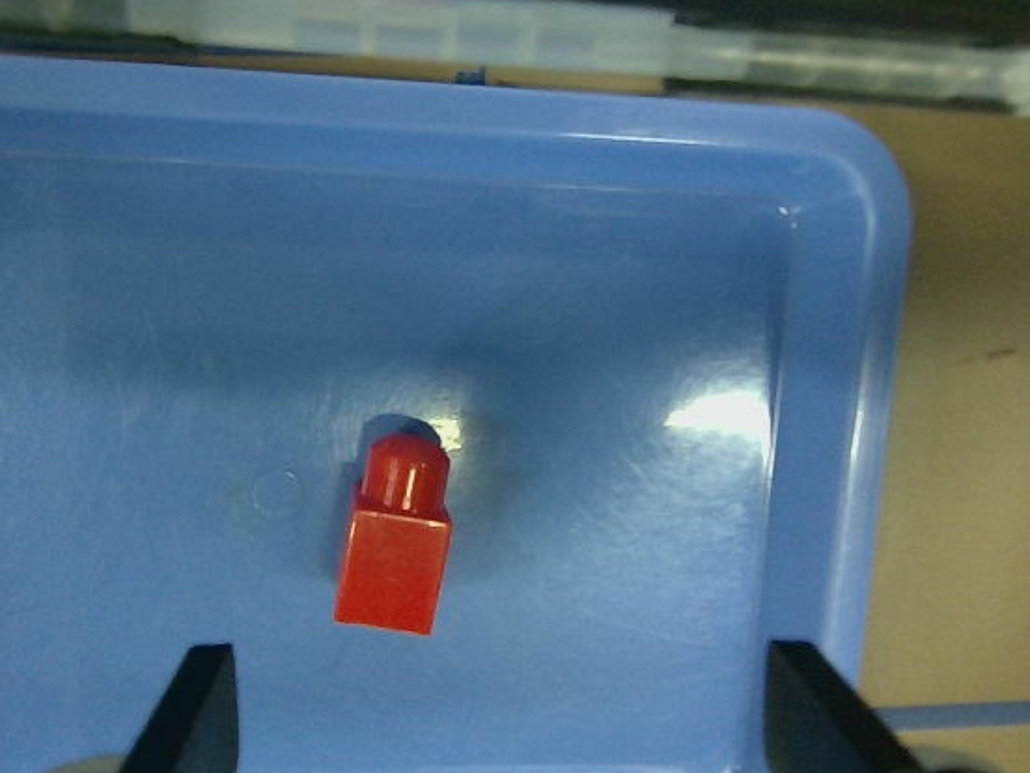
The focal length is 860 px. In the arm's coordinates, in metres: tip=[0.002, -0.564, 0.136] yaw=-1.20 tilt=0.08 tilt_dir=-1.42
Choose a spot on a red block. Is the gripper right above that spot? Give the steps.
Red block: at (398, 540)
Where the gripper would land: (448, 481)
Error right in the picture ~ -0.017 m
Error up in the picture ~ -0.015 m
Picture right, in the arm's axes = (cos(yaw), sin(yaw)) = (cos(-1.20), sin(-1.20)) = (0.362, -0.932)
Picture up, in the arm's axes = (-sin(yaw), cos(yaw)) = (0.932, 0.362)
Move = error right * picture right + error up * picture up = -0.017 * (0.362, -0.932) + (-0.015) * (0.932, 0.362) = (-0.020, 0.010) m
New position = tip + move = (0.002, -0.564) + (-0.020, 0.010) = (-0.018, -0.554) m
Length of the move = sqrt((-0.020)**2 + 0.010**2) = 0.022 m
Lined up (within 0.02 m)? 0.022 >= 0.02, so no
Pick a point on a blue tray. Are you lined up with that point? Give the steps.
Blue tray: at (144, 294)
Where the gripper would land: (448, 481)
Error right in the picture ~ -0.096 m
Error up in the picture ~ 0.059 m
Picture right, in the arm's axes = (cos(yaw), sin(yaw)) = (cos(-1.20), sin(-1.20)) = (0.362, -0.932)
Picture up, in the arm's axes = (-sin(yaw), cos(yaw)) = (0.932, 0.362)
Move = error right * picture right + error up * picture up = -0.096 * (0.362, -0.932) + 0.059 * (0.932, 0.362) = (0.020, 0.111) m
New position = tip + move = (0.002, -0.564) + (0.020, 0.111) = (0.022, -0.453) m
Length of the move = sqrt(0.020**2 + 0.111**2) = 0.113 m
Lined up (within 0.02 m)? 0.113 >= 0.02, so no
